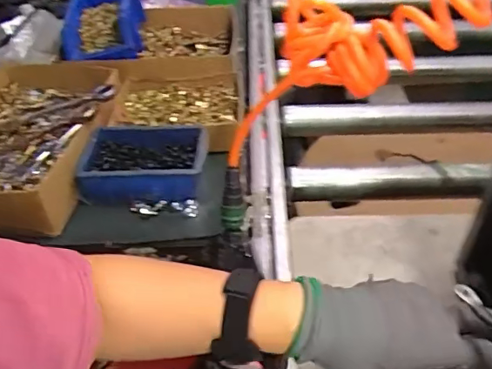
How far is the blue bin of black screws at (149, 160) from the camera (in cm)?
58.5
